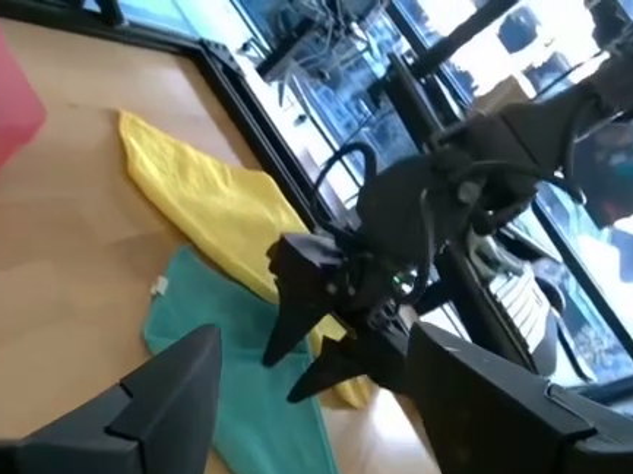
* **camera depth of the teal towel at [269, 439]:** 39 cm
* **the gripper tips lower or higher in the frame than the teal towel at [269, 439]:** Higher
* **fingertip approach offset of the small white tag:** 28 cm
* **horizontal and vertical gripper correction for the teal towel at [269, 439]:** 1 cm to the left, 21 cm down
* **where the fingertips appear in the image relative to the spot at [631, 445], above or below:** Above
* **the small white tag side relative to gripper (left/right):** Left
